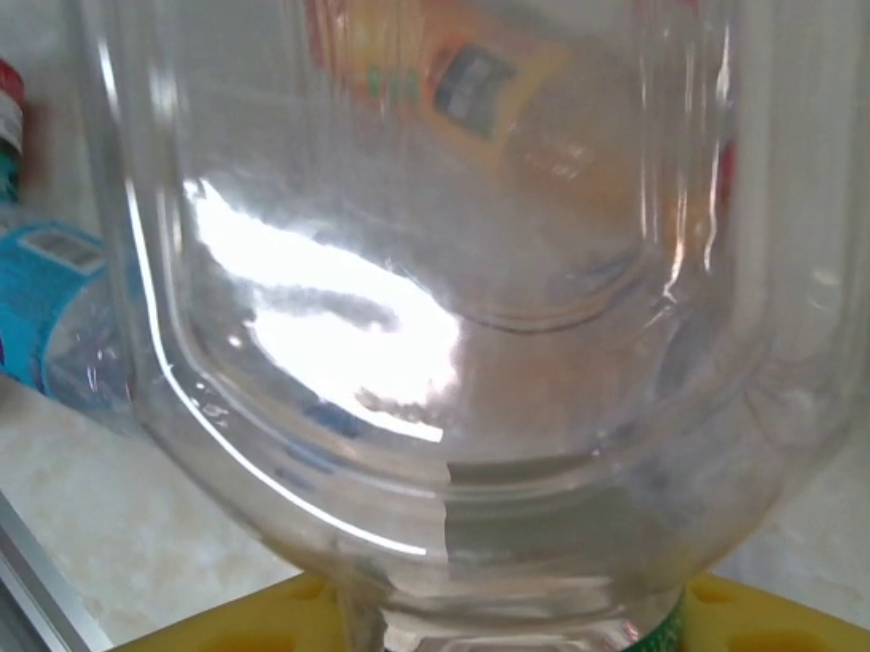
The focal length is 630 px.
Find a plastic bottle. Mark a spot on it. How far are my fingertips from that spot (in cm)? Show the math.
Where the fingertips would meet: at (512, 595), depth: about 9.3 cm
Plastic bottle: at (59, 348), depth: about 23.7 cm
Ahead = object depth - fingertip depth = 23.7 - 9.3 = 14.4 cm
Right of the fingertips: about -17.2 cm
Down from the fingertips: about -3.9 cm
Straight-line distance = sqrt(ahead^2 + right^2 + down^2) = sqrt(14.4^2 + (-17.2)^2 + (-3.9)^2) = 22.8 cm
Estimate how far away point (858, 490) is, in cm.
24.3
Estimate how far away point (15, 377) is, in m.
0.245
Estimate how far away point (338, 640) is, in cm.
6.9
